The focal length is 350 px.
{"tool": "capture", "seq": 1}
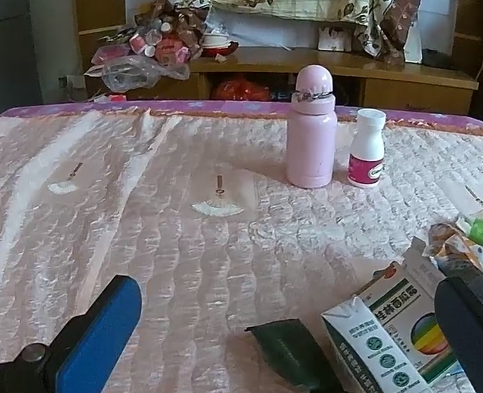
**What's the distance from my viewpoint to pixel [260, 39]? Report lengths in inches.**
62.3 inches

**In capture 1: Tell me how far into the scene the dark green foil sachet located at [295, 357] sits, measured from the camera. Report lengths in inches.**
9.3 inches

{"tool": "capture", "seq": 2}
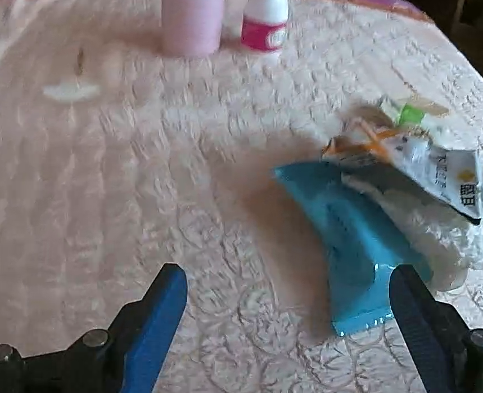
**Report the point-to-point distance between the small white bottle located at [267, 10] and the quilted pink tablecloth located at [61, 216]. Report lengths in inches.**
10.7 inches

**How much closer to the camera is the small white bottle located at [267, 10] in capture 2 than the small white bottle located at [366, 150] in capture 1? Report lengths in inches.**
4.7 inches

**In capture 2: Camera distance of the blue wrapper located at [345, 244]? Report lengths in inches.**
7.8 inches

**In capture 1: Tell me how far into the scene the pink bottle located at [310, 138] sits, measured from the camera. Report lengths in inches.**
16.9 inches

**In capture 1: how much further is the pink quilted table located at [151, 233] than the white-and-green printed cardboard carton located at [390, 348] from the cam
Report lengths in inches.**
8.0 inches

